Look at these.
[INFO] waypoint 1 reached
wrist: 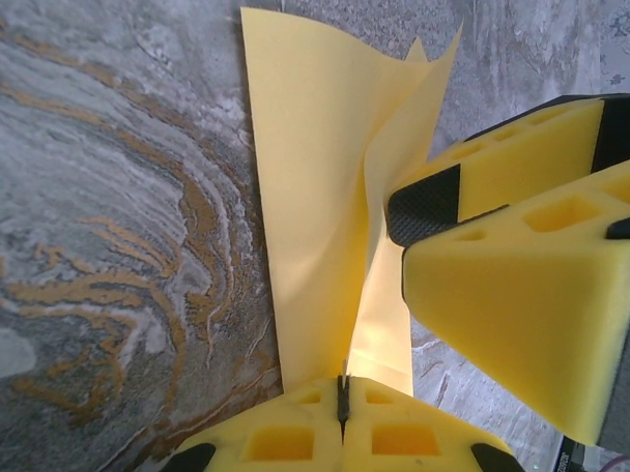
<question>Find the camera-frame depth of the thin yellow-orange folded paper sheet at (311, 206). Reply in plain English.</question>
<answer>93 millimeters from the camera.</answer>
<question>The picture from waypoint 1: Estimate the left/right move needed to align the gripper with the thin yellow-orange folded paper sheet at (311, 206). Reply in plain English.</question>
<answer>Probably 7 millimeters to the left.</answer>
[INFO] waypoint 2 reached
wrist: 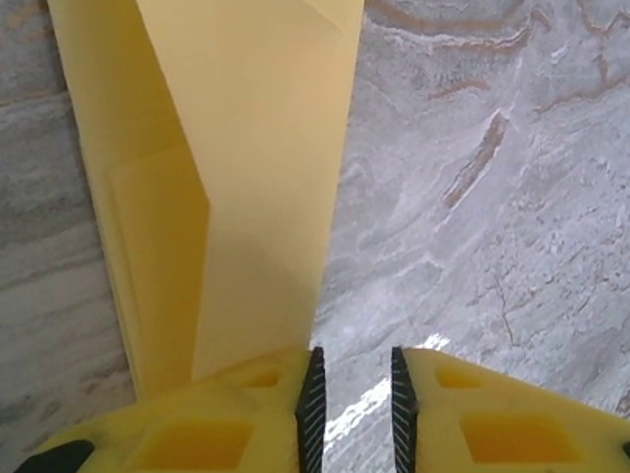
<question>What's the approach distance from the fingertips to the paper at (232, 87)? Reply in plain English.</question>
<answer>12 millimeters.</answer>
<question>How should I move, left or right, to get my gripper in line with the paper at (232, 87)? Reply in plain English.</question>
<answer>From what I can see, left.</answer>
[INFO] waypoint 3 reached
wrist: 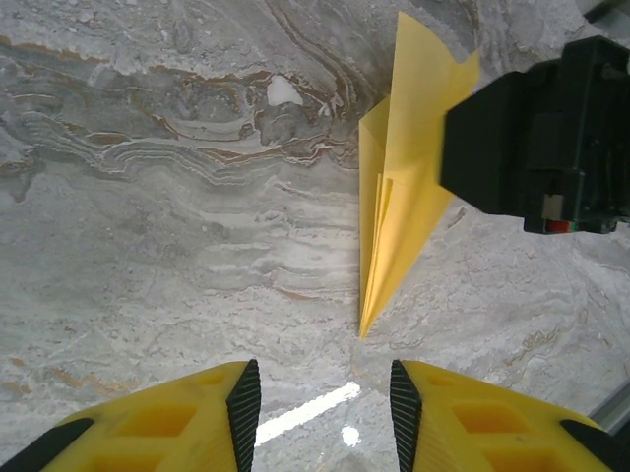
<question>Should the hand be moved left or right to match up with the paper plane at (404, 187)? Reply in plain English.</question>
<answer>Right, that's it.</answer>
